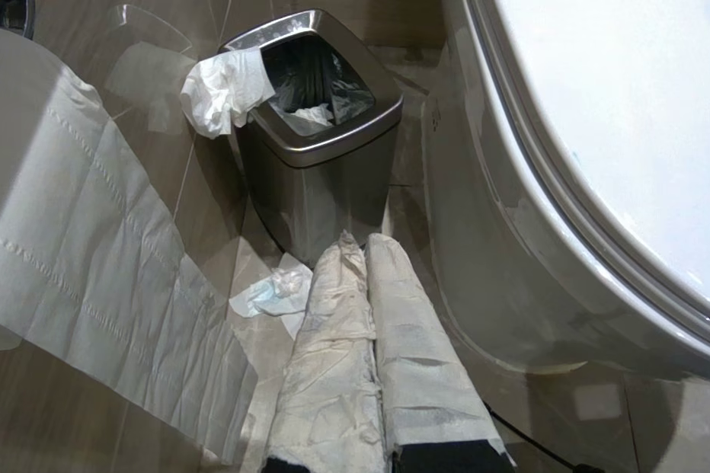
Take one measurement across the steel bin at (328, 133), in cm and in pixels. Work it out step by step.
Physical span ≈ 21.8 cm
Edges: (238, 151), (401, 120)
Apparent span = √((401 − 238)² + (151 − 120)²) = 166 px
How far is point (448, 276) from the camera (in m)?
0.78
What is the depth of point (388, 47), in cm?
104.5
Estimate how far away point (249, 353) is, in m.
0.75
